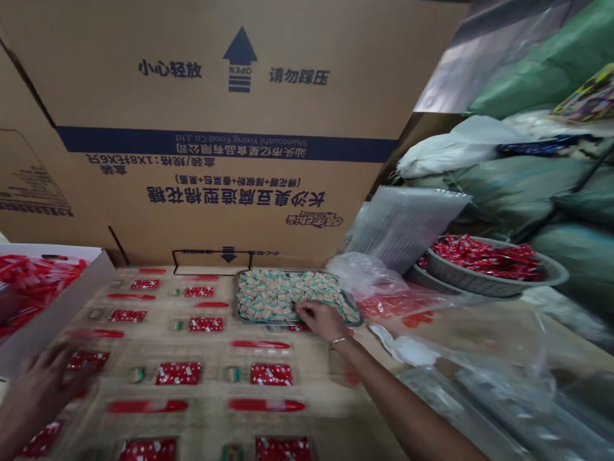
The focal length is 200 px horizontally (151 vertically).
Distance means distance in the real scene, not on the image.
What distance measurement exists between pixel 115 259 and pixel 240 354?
0.478 metres

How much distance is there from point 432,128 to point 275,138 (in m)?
1.258

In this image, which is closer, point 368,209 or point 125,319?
point 125,319

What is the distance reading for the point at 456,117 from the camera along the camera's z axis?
49.71 inches

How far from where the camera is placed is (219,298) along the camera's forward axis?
50.3 cm

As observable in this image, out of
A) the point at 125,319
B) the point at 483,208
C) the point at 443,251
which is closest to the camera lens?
the point at 125,319

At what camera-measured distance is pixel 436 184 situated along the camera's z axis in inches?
51.78

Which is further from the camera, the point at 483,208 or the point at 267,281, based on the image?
the point at 483,208

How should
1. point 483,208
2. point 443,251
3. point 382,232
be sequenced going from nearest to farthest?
point 382,232 < point 443,251 < point 483,208

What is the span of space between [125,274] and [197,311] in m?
0.286

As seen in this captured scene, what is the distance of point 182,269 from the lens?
0.538 m

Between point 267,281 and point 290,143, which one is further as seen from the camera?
point 267,281

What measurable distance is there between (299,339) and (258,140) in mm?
551

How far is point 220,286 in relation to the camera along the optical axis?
53.7 cm

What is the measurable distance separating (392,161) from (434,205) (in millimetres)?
1013

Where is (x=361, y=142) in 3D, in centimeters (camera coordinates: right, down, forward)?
(9.7, -22.9, 45.1)

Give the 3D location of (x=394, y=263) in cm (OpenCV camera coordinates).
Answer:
(22.0, 11.8, 65.1)

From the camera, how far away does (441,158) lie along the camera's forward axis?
1.242m

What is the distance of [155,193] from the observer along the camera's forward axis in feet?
1.236

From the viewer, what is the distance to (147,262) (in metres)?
0.526

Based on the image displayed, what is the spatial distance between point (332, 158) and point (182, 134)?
29.8cm

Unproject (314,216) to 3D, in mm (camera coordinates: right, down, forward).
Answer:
(13, -47, 547)

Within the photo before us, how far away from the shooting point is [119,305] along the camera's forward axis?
39.1 cm
